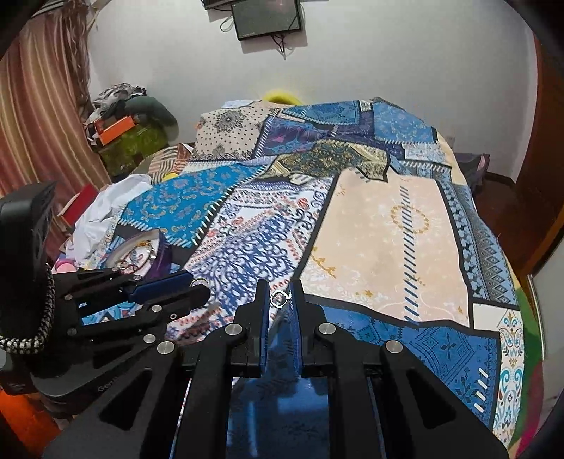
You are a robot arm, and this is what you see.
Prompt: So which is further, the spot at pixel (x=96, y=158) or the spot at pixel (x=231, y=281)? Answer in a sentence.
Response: Given the spot at pixel (x=96, y=158) and the spot at pixel (x=231, y=281), the farther one from the lens is the spot at pixel (x=96, y=158).

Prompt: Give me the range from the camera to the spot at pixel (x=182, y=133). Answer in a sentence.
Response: The z-distance from the camera to the spot at pixel (x=182, y=133) is 1600 millimetres.

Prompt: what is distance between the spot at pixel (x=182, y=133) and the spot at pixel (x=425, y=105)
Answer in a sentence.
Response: The spot at pixel (x=182, y=133) and the spot at pixel (x=425, y=105) sit about 1891 millimetres from each other.

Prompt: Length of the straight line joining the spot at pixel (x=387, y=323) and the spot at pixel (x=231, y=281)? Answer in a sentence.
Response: Measured point to point, the spot at pixel (x=387, y=323) and the spot at pixel (x=231, y=281) are 136 millimetres apart.

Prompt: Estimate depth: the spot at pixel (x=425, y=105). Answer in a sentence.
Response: Looking through the camera, the spot at pixel (x=425, y=105) is about 1002 millimetres away.

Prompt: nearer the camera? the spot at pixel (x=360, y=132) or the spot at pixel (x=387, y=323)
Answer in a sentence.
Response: The spot at pixel (x=360, y=132) and the spot at pixel (x=387, y=323) differ in depth, and the closer of them is the spot at pixel (x=387, y=323).

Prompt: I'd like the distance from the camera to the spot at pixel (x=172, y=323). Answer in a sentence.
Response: The spot at pixel (x=172, y=323) appears at a camera distance of 166 millimetres.

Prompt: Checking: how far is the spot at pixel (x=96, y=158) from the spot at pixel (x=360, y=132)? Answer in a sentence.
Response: distance from the spot at pixel (x=96, y=158) to the spot at pixel (x=360, y=132) is roughly 1915 millimetres

